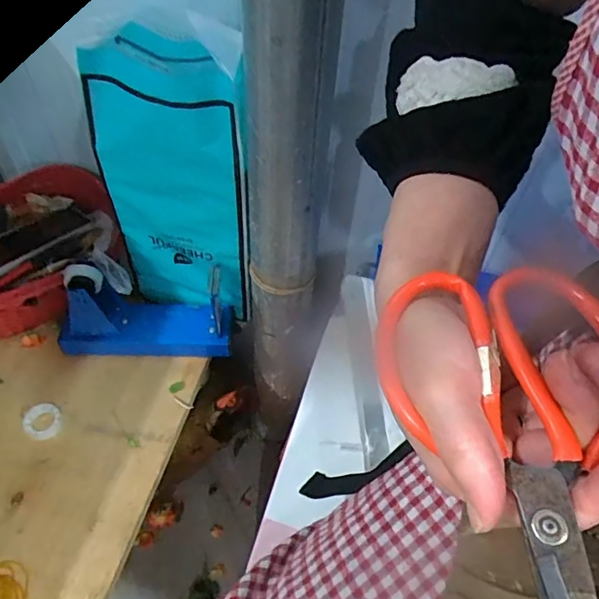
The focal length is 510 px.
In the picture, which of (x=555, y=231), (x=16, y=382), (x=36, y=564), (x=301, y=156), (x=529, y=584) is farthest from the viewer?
(x=16, y=382)

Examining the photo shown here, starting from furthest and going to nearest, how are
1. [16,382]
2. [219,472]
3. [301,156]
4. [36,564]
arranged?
1. [219,472]
2. [16,382]
3. [36,564]
4. [301,156]

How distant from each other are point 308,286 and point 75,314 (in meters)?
0.27

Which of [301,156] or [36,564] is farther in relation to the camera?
[36,564]

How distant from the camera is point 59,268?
1.884ft

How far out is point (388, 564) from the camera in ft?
1.00

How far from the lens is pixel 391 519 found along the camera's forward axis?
324 millimetres

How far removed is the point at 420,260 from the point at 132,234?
411 mm

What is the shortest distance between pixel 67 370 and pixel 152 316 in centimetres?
11.8

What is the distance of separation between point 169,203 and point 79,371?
249mm

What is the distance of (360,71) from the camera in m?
0.45

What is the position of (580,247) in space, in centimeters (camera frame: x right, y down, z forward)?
(30.4, -5.6, 54.7)

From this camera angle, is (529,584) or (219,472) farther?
(219,472)

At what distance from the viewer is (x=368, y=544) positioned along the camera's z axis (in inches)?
12.55

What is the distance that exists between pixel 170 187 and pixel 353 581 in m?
0.38

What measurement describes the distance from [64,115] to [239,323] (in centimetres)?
33.0

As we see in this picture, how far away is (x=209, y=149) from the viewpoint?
0.45 m

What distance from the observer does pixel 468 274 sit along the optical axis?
0.27 metres

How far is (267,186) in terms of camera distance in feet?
1.51

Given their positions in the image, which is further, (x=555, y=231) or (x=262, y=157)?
(x=555, y=231)

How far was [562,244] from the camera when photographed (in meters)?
0.55

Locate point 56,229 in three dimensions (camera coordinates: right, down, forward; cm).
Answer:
(-32.0, -9.2, 66.6)

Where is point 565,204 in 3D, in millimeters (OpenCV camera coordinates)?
(274, -98, 521)
